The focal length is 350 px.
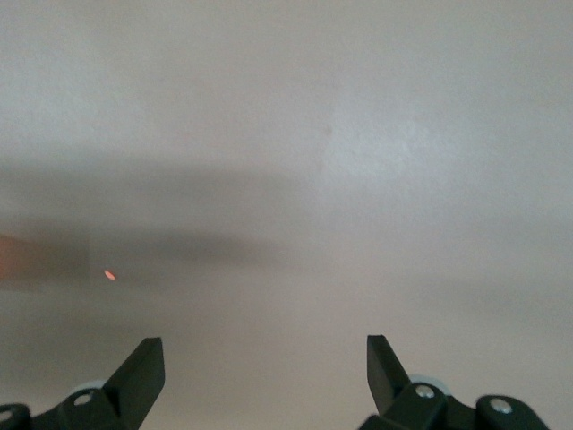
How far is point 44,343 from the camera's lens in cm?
42.9

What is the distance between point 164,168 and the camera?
394mm

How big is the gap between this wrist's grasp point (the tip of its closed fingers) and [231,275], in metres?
0.256

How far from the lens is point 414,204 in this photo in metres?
0.398

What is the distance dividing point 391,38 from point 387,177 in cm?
15.0

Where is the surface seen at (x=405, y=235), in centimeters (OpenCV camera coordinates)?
(13.6, 2.2, 40.4)

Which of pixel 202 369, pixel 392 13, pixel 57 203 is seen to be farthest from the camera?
pixel 202 369

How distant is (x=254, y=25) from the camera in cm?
36.8

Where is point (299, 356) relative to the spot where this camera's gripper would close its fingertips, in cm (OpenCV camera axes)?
(2.4, 11.4, 26.5)

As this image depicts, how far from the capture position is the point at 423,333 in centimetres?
42.3

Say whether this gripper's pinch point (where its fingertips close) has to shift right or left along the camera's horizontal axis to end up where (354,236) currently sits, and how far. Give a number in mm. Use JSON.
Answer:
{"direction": "right", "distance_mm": 88}

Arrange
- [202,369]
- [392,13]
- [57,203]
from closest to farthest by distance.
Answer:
[392,13] < [57,203] < [202,369]

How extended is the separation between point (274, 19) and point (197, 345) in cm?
38.8

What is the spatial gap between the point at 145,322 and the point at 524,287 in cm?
46.2

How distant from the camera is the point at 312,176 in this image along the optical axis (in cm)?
39.4

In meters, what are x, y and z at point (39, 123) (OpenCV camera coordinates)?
(-0.281, -0.105, 0.387)

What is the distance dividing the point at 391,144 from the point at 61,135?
1.223 feet

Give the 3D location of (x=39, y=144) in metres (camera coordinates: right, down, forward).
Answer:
(-0.283, -0.082, 0.391)

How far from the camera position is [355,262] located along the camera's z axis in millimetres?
409

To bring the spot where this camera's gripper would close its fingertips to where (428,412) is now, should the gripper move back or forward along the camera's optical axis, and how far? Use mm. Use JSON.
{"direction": "back", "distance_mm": 69}

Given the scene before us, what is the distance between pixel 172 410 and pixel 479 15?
0.588 m

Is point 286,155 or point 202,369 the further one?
point 202,369

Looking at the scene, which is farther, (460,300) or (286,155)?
(460,300)

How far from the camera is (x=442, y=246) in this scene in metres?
0.405

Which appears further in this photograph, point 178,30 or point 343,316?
point 343,316

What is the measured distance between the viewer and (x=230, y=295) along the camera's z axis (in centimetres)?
41.7

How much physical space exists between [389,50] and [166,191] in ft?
0.955
